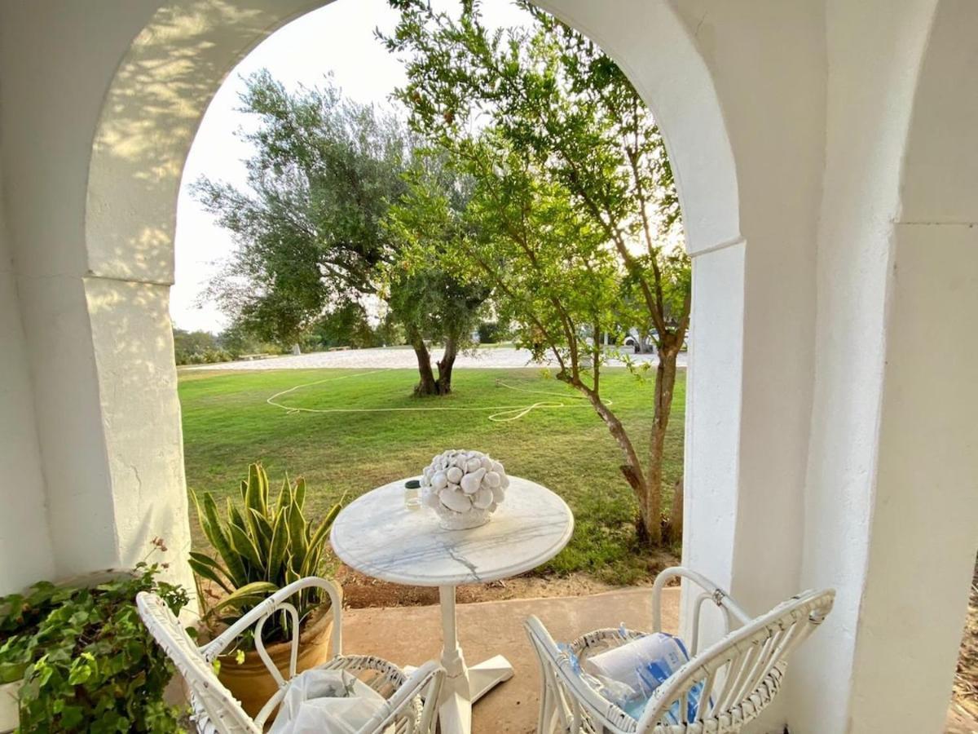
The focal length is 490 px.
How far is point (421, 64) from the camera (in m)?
1.72
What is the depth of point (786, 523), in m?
1.15
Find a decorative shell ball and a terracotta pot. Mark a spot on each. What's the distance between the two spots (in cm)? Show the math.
Decorative shell ball: at (464, 488), depth ~ 124.5 cm
Terracotta pot: at (259, 676), depth ~ 133.1 cm
Difference in the image plane ~ 77.3 cm
Depth difference = 133.1 - 124.5 = 8.6 cm
Straight-line distance = sqrt(difference in the image plane**2 + depth difference**2) = sqrt(77.3**2 + 8.6**2) = 77.8 cm
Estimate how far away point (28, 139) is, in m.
1.06
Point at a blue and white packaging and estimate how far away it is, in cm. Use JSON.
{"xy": [640, 674], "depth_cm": 102.5}
